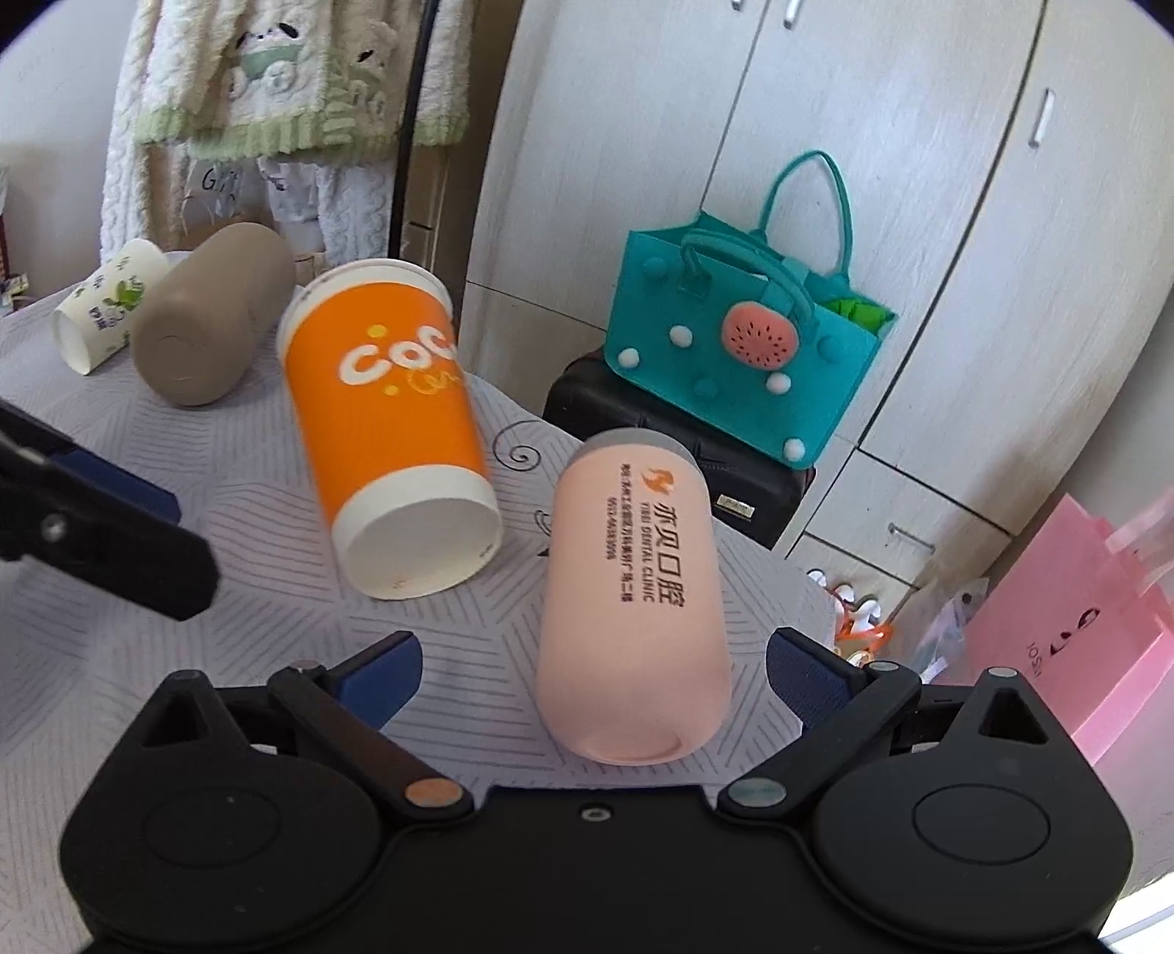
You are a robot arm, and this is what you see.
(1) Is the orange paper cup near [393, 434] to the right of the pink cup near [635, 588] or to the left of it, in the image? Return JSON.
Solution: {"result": "left"}
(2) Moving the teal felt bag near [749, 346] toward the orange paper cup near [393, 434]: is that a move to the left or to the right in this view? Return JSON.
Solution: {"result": "left"}
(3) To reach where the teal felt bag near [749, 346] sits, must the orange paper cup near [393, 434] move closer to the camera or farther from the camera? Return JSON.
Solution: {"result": "farther"}
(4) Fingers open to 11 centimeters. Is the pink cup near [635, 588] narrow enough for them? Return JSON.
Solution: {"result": true}
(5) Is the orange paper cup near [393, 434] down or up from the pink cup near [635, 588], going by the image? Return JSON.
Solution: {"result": "up"}
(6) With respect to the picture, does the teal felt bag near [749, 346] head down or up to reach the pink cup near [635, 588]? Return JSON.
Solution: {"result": "down"}
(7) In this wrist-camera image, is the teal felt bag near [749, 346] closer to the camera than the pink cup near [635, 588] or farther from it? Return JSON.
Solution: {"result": "farther"}
